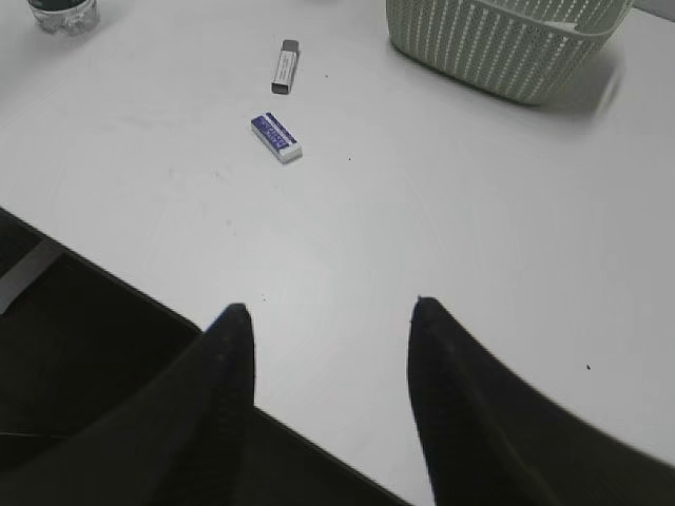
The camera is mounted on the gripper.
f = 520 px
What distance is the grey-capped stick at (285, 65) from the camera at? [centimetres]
about 47 centimetres

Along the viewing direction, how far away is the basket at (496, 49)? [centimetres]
about 44 centimetres

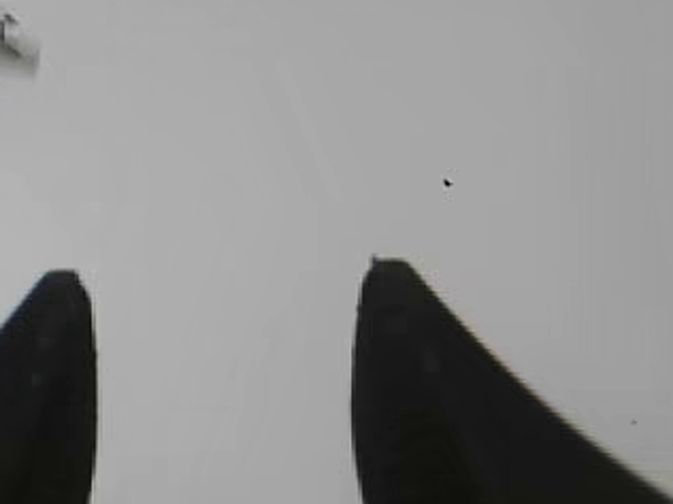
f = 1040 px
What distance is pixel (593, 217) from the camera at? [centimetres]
about 37 centimetres

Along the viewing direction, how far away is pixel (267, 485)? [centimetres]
about 32 centimetres

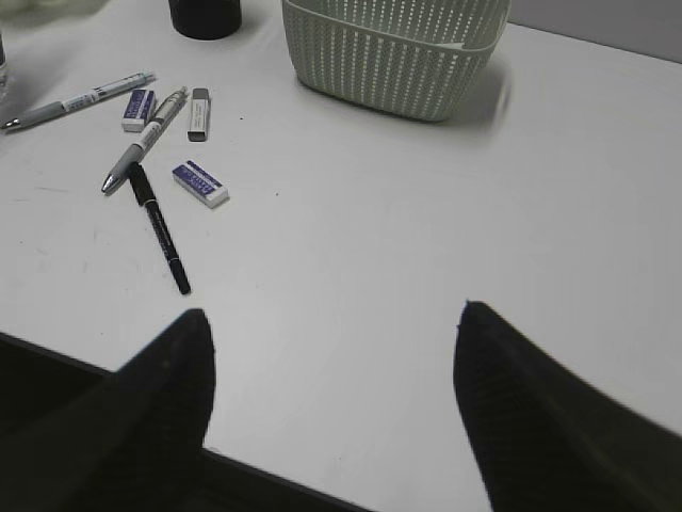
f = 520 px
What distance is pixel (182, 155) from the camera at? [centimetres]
about 46 centimetres

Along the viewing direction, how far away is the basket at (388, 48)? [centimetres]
about 45 centimetres

